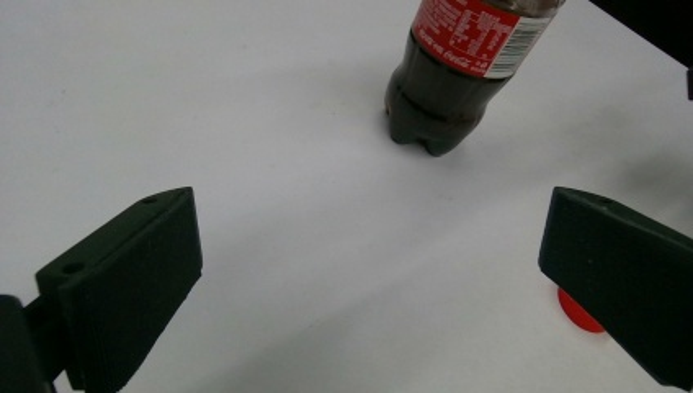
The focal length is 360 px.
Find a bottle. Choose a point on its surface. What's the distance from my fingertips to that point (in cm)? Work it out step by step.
Where the fingertips would meet: at (376, 220), depth ≈ 11.4 cm
Bottle: at (473, 36), depth ≈ 16.3 cm
Forward = object depth − fingertip depth = 16.3 − 11.4 = 4.9 cm
Right of the fingertips ≈ 4.9 cm
Down from the fingertips ≈ -8.1 cm
Total distance = √(forward² + right² + down²) = √(4.9² + 4.9² + (-8.1)²) = 10.7 cm
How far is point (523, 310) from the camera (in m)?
0.184
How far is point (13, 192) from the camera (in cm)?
16.1
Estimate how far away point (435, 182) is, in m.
0.221
